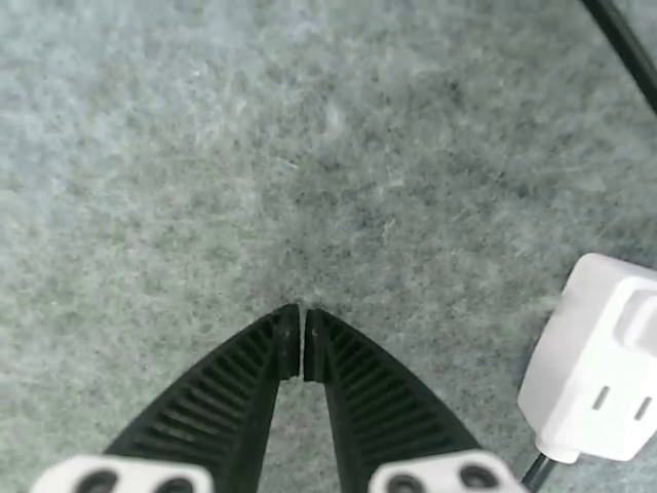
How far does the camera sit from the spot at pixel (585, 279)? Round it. ~12 cm
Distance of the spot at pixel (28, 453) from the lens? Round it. ~13 cm
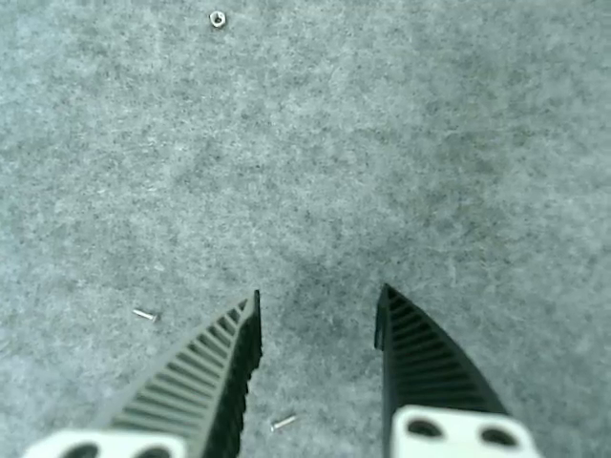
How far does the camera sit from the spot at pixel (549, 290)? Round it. ~16 cm
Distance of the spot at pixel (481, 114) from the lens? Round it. ~16 cm
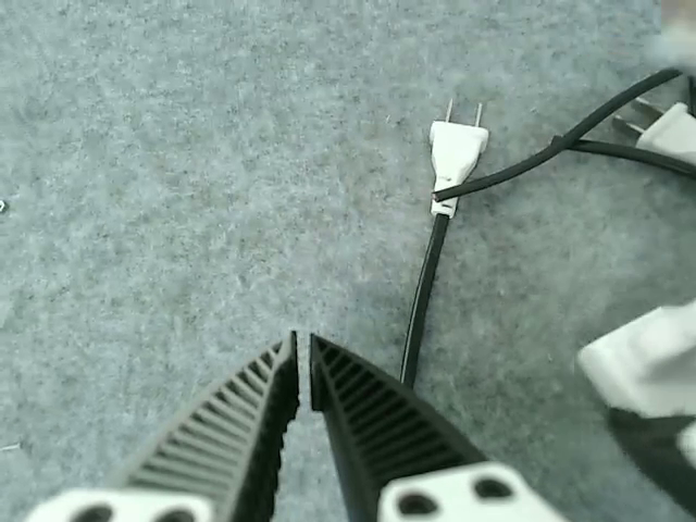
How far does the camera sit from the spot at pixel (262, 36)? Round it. ~25 cm
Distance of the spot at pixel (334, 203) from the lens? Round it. ~21 cm
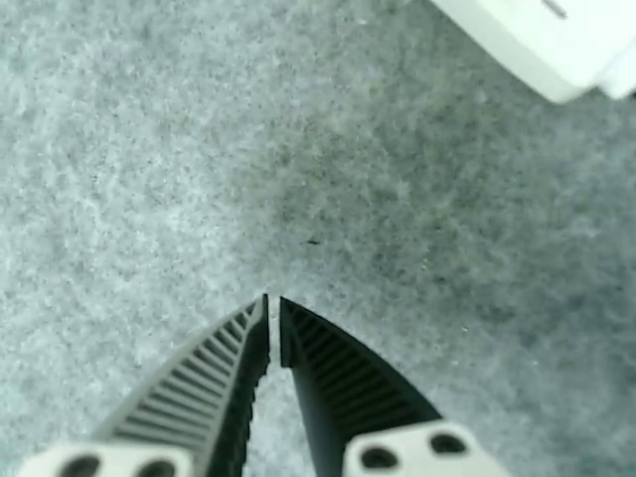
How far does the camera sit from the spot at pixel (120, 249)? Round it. ~16 cm
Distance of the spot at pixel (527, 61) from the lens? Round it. ~11 cm
